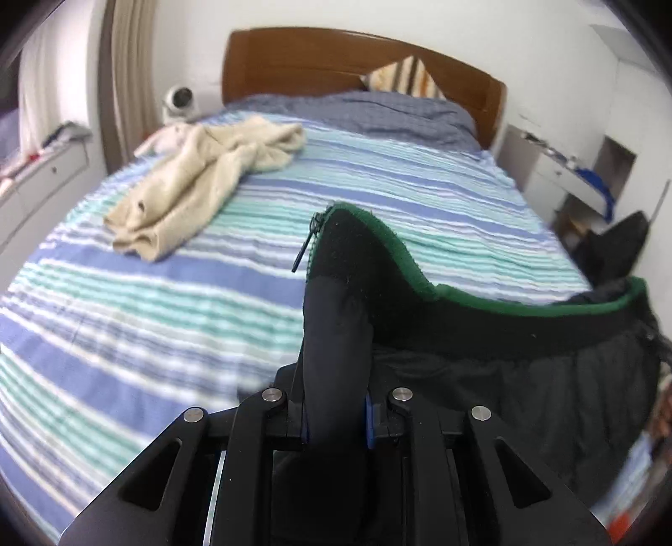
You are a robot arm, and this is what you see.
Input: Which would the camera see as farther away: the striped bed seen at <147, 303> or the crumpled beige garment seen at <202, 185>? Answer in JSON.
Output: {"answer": "crumpled beige garment"}
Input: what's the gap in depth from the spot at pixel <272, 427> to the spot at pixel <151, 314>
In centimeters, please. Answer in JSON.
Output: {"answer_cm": 17.1}
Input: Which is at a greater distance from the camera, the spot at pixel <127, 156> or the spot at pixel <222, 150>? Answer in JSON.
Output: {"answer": "spot at pixel <127, 156>"}
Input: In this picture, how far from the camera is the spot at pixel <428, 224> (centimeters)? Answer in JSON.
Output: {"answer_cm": 54.1}
